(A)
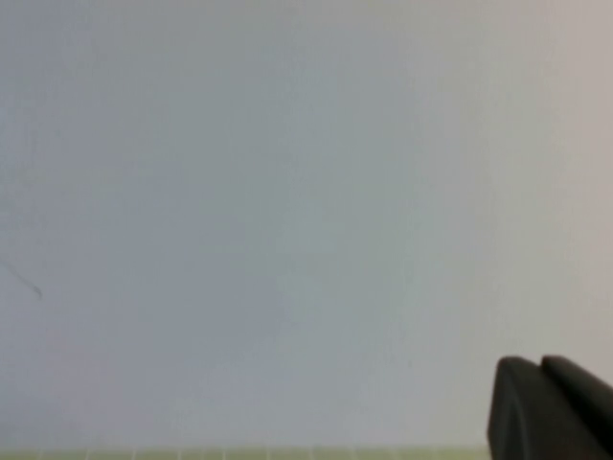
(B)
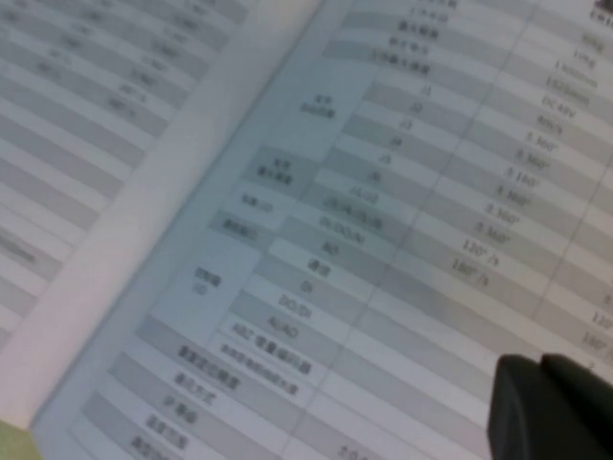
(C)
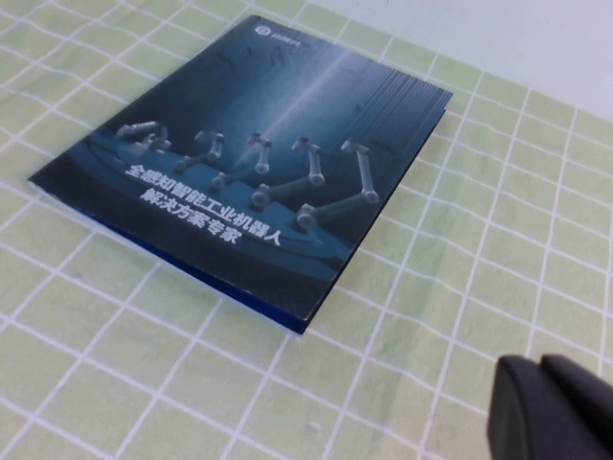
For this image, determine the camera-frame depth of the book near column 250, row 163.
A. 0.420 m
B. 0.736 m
A. 0.420 m
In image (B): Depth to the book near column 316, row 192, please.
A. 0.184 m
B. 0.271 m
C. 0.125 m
A. 0.184 m
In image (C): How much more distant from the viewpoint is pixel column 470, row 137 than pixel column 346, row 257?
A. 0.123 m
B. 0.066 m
A. 0.123 m
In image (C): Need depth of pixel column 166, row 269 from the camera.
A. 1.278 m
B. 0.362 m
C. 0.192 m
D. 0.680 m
B. 0.362 m
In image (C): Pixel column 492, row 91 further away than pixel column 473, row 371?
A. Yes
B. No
A. Yes
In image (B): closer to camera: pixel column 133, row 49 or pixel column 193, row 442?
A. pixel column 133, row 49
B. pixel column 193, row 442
B. pixel column 193, row 442
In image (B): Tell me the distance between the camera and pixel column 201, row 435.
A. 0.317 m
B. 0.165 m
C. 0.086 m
B. 0.165 m
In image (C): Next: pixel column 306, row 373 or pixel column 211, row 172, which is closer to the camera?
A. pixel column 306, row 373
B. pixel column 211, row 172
A. pixel column 306, row 373
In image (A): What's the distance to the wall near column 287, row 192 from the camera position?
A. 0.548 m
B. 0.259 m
A. 0.548 m
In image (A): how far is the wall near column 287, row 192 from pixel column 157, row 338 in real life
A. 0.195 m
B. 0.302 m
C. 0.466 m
A. 0.195 m
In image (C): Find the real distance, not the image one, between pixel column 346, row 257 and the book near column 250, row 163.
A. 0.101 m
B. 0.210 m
A. 0.101 m
